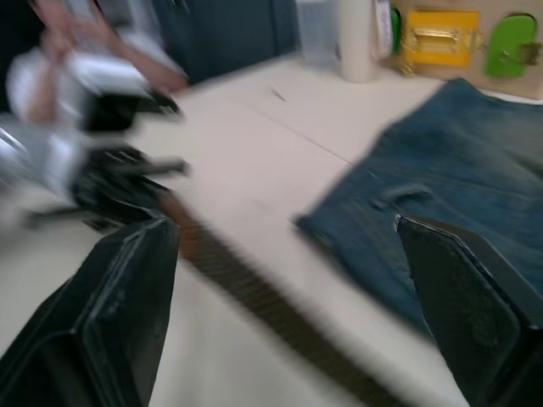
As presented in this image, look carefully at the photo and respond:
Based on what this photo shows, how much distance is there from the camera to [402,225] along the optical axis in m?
0.097

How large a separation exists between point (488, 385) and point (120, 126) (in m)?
0.240

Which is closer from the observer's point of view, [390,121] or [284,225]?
[284,225]

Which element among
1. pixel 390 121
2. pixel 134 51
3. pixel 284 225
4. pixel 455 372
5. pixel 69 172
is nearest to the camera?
pixel 455 372

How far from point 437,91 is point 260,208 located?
0.289 m

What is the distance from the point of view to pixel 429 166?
1.026 ft

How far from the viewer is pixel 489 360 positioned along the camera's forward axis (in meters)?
0.062

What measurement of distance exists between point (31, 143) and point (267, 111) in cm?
32.7

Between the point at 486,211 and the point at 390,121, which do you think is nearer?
the point at 486,211

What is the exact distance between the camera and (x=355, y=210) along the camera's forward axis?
28.3 centimetres

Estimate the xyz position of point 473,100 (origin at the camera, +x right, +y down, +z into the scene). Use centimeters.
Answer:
(24.2, -12.0, 39.1)

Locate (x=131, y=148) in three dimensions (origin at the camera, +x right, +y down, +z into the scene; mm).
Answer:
(-108, -41, 256)

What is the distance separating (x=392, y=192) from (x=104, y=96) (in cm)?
23.8

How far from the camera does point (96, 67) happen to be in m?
0.204

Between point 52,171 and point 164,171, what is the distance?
0.250 feet

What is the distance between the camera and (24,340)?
0.182ft

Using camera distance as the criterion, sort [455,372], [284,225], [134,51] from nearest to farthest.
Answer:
1. [455,372]
2. [284,225]
3. [134,51]

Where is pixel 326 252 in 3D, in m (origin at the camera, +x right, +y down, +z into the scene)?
(0.044, 0.041, 0.264)

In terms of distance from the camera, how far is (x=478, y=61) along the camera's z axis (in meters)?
0.459

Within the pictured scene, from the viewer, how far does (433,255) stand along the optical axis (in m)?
0.080

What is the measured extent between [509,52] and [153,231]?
52.4 cm

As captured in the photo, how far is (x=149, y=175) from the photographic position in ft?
0.831

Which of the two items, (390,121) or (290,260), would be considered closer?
(290,260)
